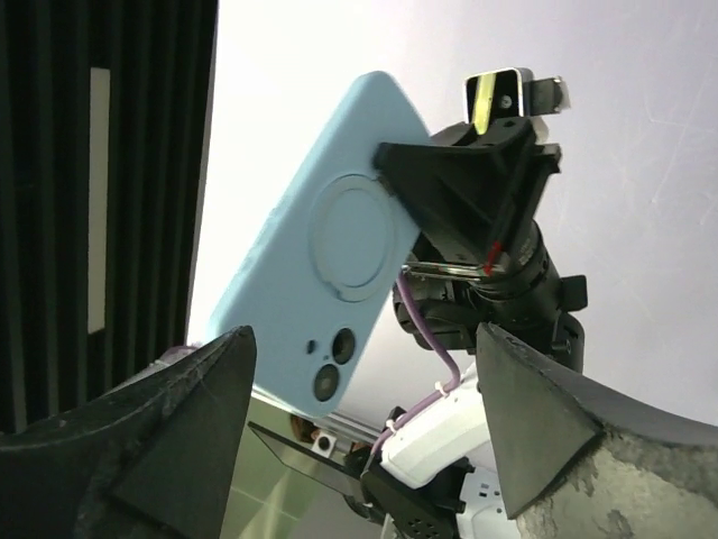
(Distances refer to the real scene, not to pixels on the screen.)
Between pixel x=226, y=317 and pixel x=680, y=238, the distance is 67.2 cm.
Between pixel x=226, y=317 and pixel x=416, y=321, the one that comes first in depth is pixel x=226, y=317.
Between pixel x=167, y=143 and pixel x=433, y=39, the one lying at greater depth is pixel x=167, y=143.
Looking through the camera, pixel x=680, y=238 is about 64.0 cm away.
